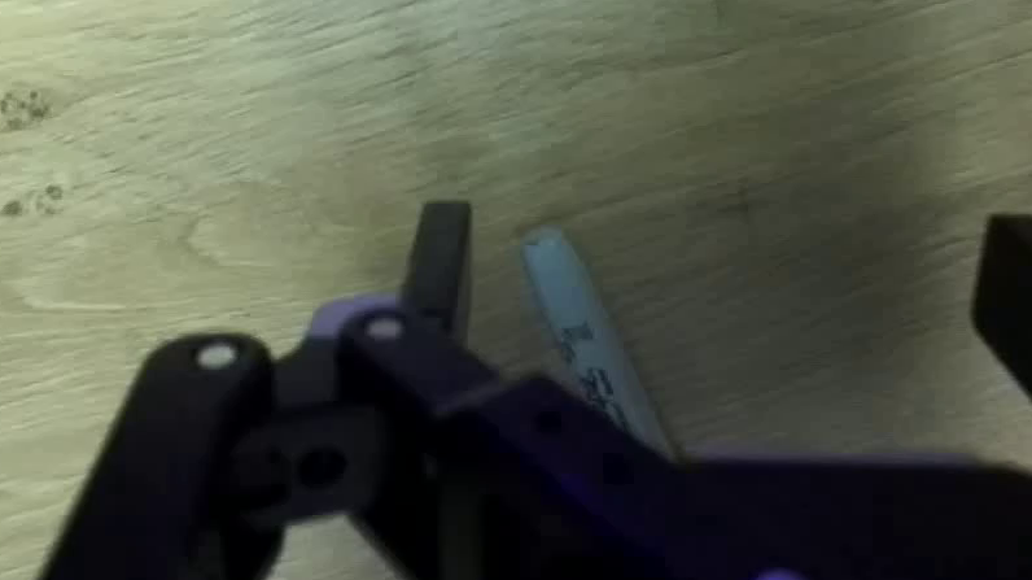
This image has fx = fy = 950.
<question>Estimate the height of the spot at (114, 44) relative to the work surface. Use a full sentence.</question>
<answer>Relative to the work surface, the height of the spot at (114, 44) is 0.0 inches.</answer>
